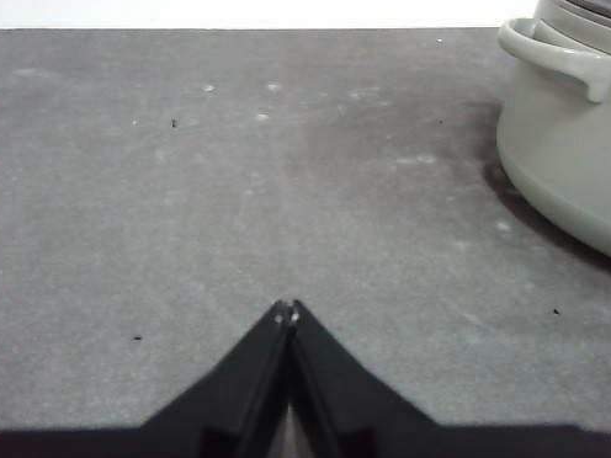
real distance the spot at (201,150) to the spot at (540,372) ... 0.28 m.
range to the spot at (456,92) ... 0.55 m.
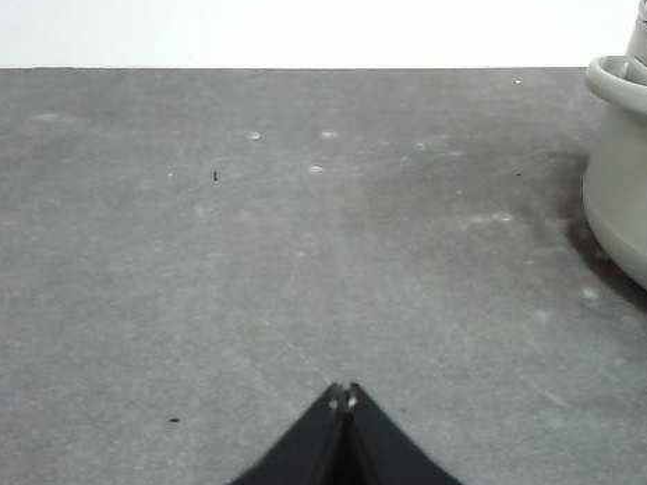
real distance the spot at (149,142) to the spot at (646,154) ... 0.38 m.
range to the spot at (293,121) ... 0.58 m.
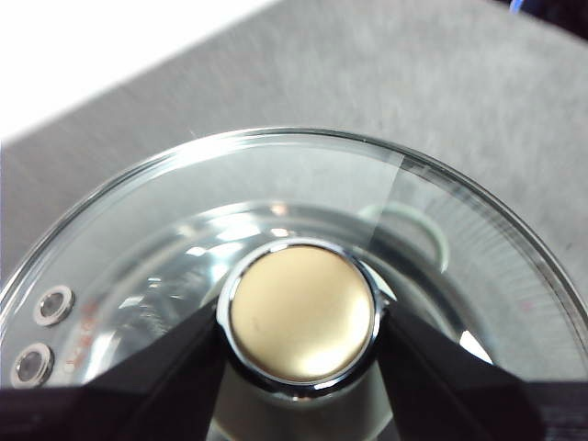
real distance the spot at (401,137) to the spot at (43,109) ... 0.42 m.
range to the spot at (401,137) ... 0.51 m.
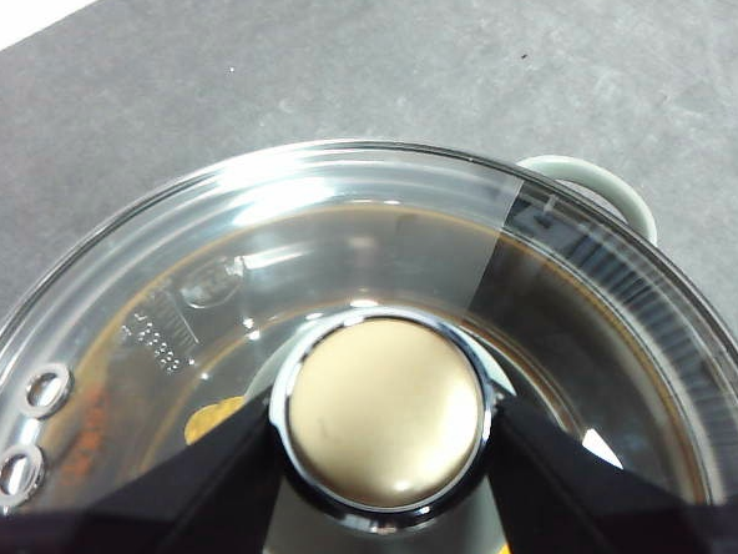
real distance the spot at (151,441) to the spot at (359,53) ... 0.35 m.
range to the spot at (631,288) ... 0.20 m.
